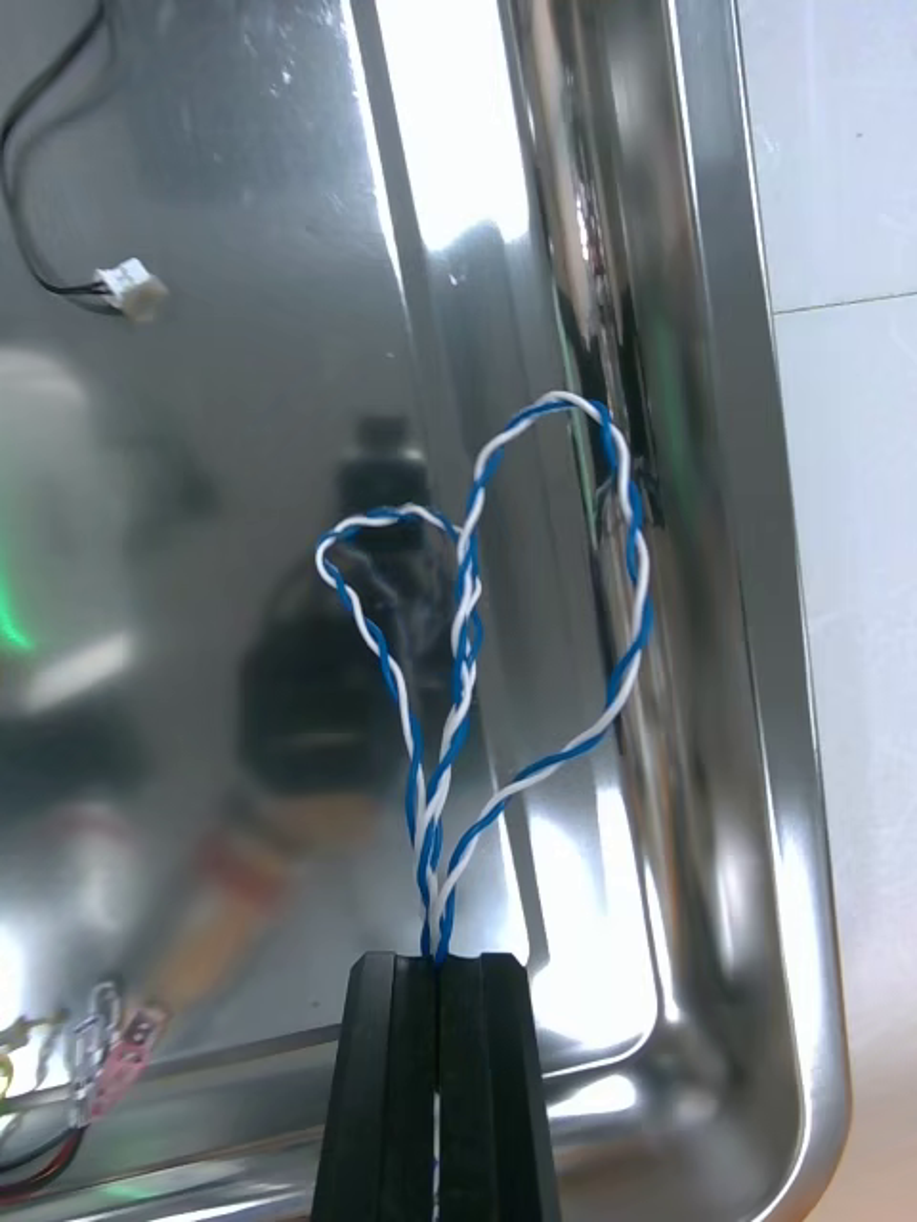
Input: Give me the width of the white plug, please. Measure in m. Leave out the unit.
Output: 0.011
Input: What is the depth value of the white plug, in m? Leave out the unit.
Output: 0.144
